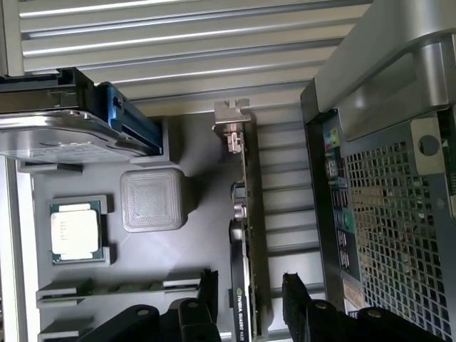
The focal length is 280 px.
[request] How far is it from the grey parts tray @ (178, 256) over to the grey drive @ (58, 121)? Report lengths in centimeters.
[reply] around 17.5cm
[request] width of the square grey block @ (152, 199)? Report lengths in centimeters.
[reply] around 2.9cm
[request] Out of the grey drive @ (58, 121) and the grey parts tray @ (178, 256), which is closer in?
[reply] the grey drive
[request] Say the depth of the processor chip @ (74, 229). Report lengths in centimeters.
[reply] around 25.0cm
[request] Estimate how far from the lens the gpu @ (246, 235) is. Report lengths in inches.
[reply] around 7.5in
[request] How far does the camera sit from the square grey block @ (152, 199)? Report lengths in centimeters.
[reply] around 12.8cm
